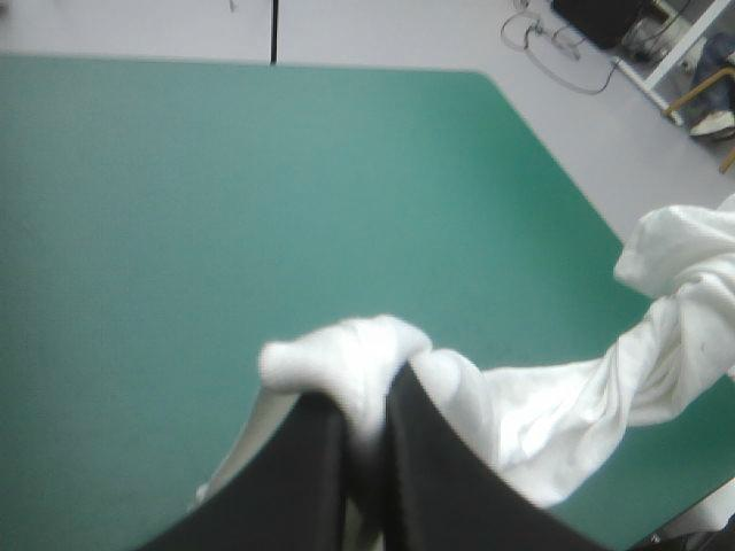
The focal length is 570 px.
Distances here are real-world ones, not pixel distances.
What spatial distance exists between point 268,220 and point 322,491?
573 millimetres

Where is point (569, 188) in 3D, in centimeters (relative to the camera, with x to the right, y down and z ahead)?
(32.0, -9.1, 89.2)

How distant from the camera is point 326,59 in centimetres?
235.1

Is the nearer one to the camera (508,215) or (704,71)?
(508,215)

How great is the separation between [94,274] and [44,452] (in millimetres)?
160

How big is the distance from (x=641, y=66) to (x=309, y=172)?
3421 mm

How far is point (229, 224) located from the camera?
61.0cm

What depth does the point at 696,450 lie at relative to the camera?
2.104ft

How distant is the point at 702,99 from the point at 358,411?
146.09 inches

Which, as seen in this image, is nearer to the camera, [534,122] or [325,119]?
[325,119]

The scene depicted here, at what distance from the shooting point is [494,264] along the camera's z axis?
2.363 feet

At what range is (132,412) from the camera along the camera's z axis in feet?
1.494

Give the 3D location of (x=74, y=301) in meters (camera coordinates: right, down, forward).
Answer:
(-0.250, 0.047, 0.496)

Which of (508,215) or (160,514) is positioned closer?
(160,514)

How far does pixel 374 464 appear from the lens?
0.334 ft

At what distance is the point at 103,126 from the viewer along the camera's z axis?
2.080 feet

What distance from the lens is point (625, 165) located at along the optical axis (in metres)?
2.725
